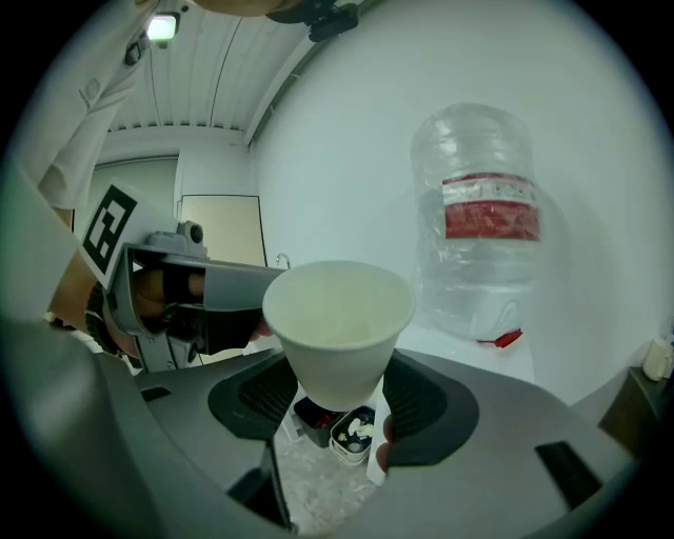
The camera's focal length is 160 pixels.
<question>In this picture, how far from the camera is the surface at (x=433, y=312) (m)? Return JSON.</question>
<answer>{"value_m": 0.276}</answer>
<question>Which object lies further away from the lens, the surface at (x=337, y=219) or the surface at (x=199, y=280)? Return JSON.</question>
<answer>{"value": "surface at (x=337, y=219)"}</answer>
<question>what's the real distance the surface at (x=295, y=205) to the surface at (x=199, y=280)
[m] Return JSON.</question>
<answer>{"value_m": 1.164}</answer>
<question>Could you check which is nearer to the camera, the surface at (x=341, y=257) or the surface at (x=295, y=205)? Return JSON.</question>
<answer>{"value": "surface at (x=341, y=257)"}</answer>
<question>How far into the scene is the surface at (x=428, y=357), counting from the camera (m)? Return JSON.</question>
<answer>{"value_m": 0.068}</answer>
<question>How far off is the surface at (x=439, y=183) from whoever took this picture (m)? Return JSON.</question>
<answer>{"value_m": 0.218}</answer>
